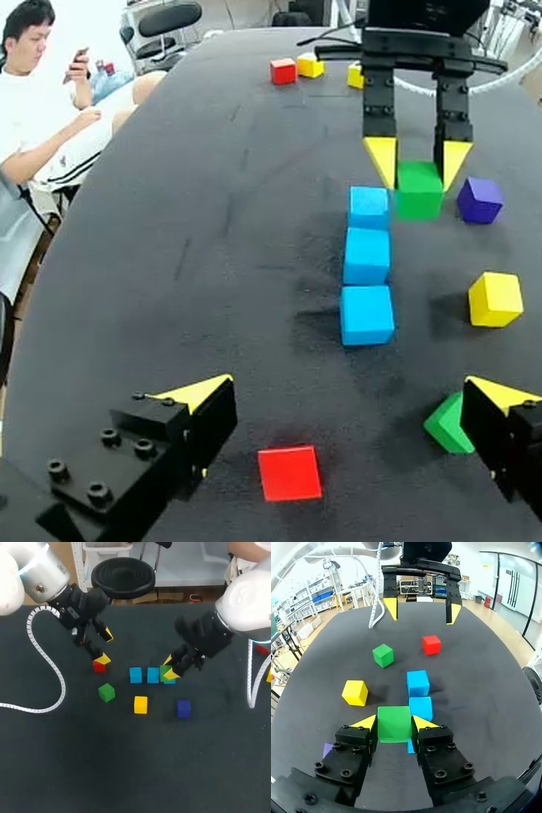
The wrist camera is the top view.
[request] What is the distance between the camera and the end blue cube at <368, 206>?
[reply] around 22.6 cm
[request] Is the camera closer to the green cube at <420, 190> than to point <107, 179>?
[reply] yes
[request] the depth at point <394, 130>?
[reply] around 17.3 cm
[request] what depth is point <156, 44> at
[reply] around 176.2 cm
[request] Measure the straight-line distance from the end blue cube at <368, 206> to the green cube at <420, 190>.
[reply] around 5.3 cm
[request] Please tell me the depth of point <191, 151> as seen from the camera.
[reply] around 33.5 cm
